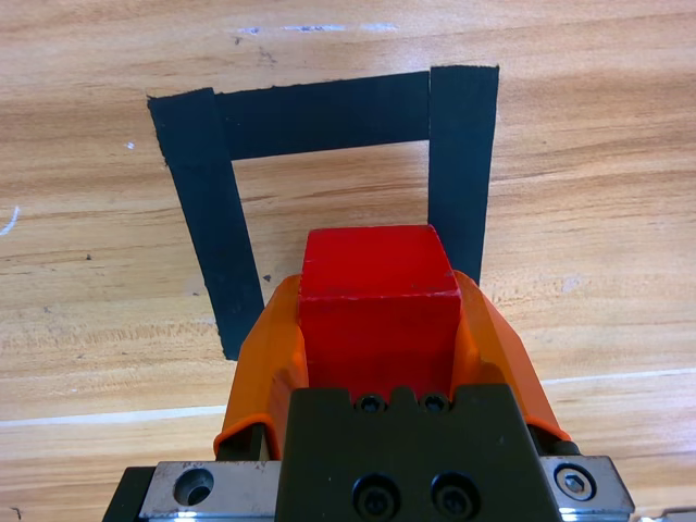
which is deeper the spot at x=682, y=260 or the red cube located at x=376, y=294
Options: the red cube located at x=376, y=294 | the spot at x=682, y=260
the spot at x=682, y=260
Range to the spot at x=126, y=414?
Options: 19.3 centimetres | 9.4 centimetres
19.3 centimetres
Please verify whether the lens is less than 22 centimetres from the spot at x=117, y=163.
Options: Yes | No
Yes
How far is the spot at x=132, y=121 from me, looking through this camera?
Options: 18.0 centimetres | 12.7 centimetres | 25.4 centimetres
12.7 centimetres
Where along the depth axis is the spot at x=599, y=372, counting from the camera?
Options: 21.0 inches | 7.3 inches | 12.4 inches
7.3 inches
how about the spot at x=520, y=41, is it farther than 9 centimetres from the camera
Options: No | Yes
Yes
